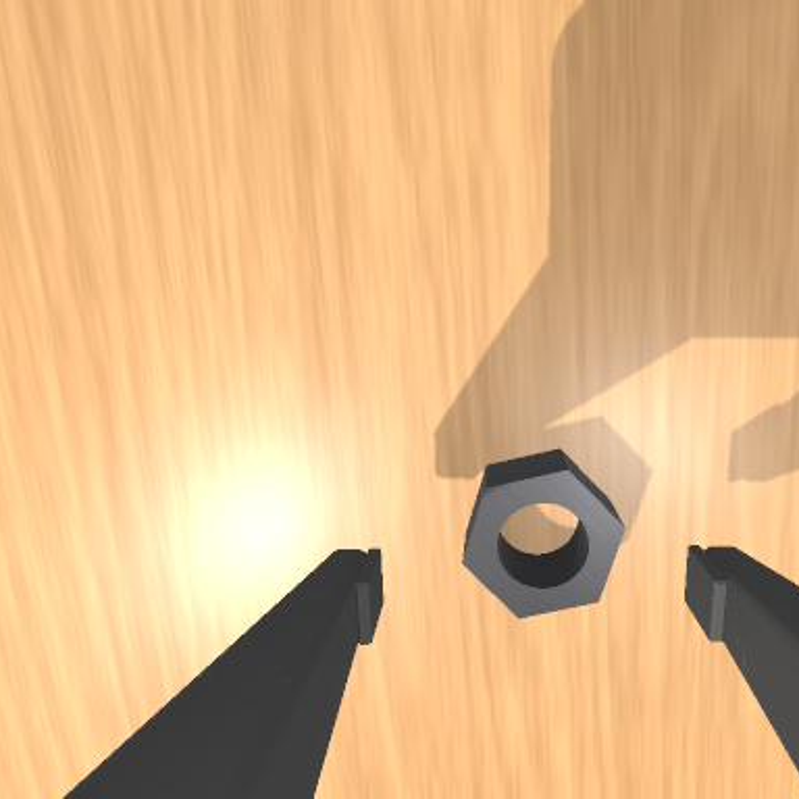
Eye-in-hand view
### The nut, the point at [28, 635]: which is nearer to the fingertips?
That would be the nut.

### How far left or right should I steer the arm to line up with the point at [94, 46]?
It's 9.5 cm left.

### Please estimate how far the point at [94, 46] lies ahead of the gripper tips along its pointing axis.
That'd be 3.6 cm.

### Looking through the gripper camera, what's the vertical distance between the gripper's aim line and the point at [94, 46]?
10.6 cm up in the wrist view.

